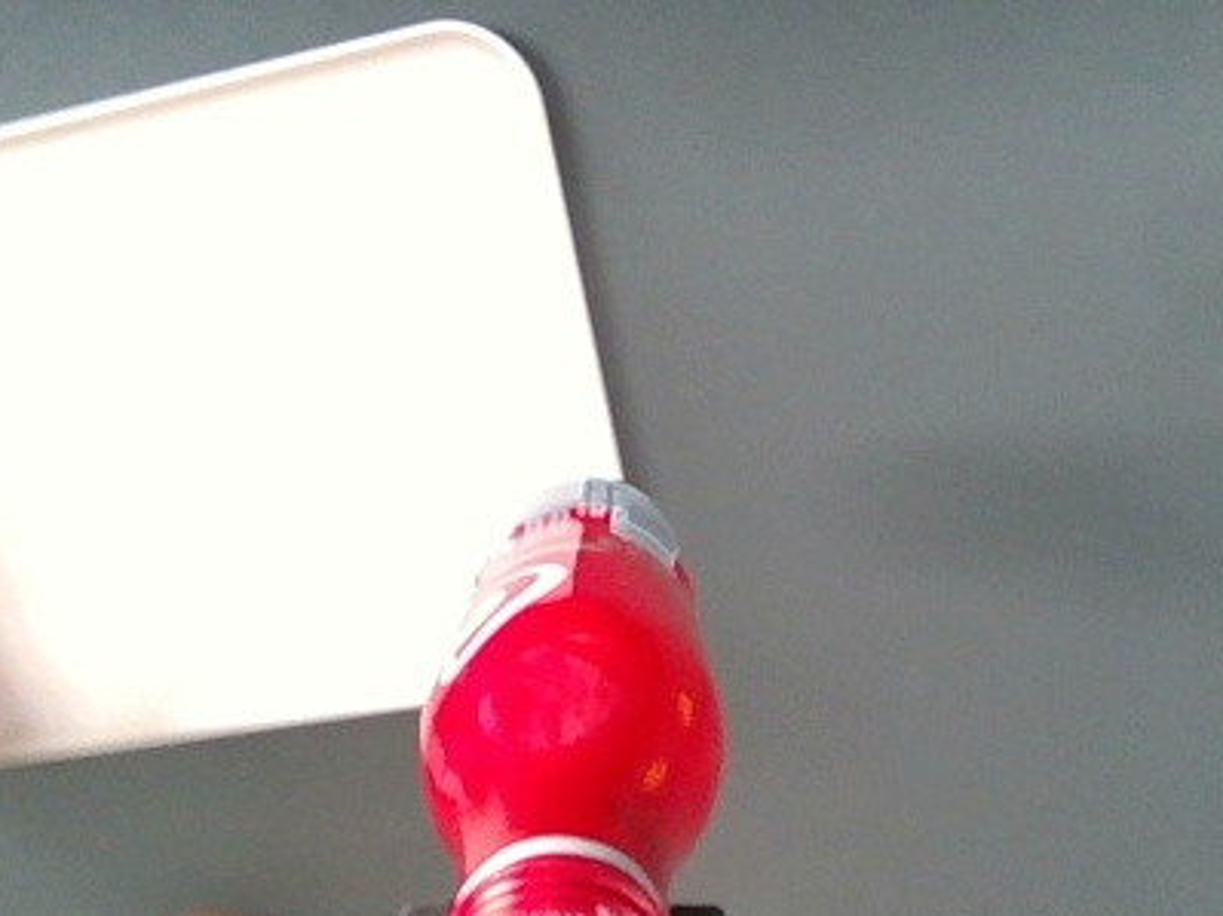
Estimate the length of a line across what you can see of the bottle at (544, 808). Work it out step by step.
Actual size: about 4.2 cm
Endpoints: (433, 808), (709, 808)
Size in the image = 709 - 433 = 276 px
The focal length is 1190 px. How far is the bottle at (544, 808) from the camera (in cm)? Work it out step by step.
Depth = focal length * actual size / size in the image = 1190 * 4.2 / 276 = 18.1 cm
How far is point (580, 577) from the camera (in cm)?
19.5
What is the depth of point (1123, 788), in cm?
49.2
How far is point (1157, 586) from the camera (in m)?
0.463
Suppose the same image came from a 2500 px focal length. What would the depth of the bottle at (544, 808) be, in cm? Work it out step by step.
Depth = focal length * actual size / size in the image = 2500 * 4.2 / 276 = 38.0 cm
